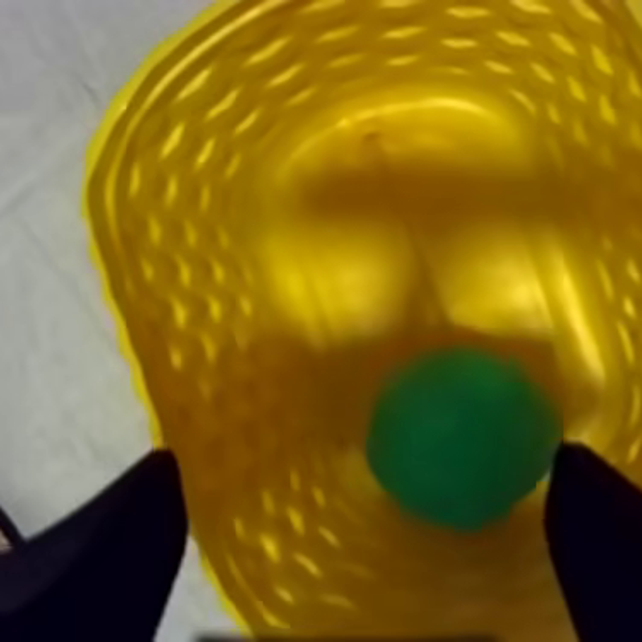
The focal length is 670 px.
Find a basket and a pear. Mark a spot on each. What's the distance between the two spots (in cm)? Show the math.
Basket: at (226, 222), depth ≈ 26.1 cm
Pear: at (460, 436), depth ≈ 21.8 cm
Gap in the image plane ≈ 11.9 cm
Depth gap = 26.1 - 21.8 = 4.3 cm
Distance = √(gap in the image plane² + depth gap²) = √(11.9² + 4.3²) = 12.7 cm
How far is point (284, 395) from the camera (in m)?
0.264
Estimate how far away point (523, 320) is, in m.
0.275
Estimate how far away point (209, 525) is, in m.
0.193
